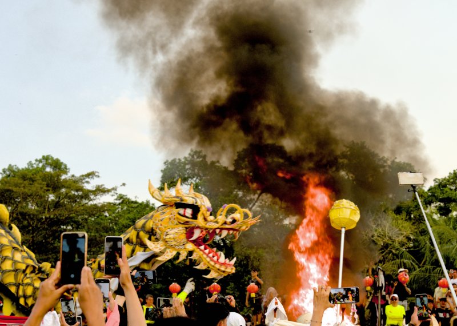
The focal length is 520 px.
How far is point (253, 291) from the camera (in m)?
13.38
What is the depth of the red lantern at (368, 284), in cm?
1260.9
